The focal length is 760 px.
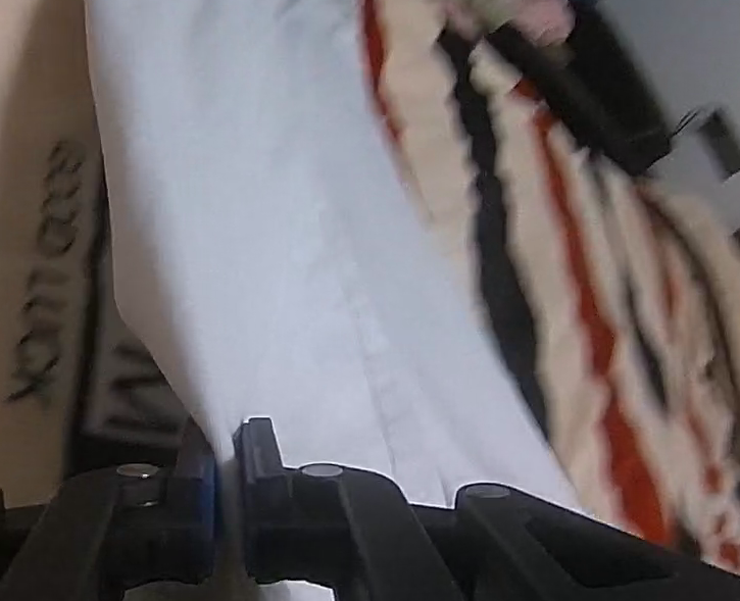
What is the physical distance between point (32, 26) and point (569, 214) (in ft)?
2.571

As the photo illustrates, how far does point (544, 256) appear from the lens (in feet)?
2.849

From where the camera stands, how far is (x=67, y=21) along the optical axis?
37.8 cm

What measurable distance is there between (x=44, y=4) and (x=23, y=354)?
20.9 centimetres

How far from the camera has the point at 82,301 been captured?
31.3 cm

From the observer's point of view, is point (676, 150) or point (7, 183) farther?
point (676, 150)

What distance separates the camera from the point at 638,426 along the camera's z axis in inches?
33.74

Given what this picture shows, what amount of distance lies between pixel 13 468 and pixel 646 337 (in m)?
0.953

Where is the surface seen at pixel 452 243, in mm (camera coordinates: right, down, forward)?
(76, -51, 694)

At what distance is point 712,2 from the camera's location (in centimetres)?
198.0

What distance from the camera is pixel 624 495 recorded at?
2.428 ft

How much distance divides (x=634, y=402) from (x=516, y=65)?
0.813 meters

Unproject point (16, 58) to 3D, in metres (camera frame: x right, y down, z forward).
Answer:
(-0.174, -0.122, 0.341)

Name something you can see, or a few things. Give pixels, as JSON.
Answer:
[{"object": "pale blue garment", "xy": [244, 116]}]

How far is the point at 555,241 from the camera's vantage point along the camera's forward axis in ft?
3.007

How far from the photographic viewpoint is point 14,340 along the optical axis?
0.284 m
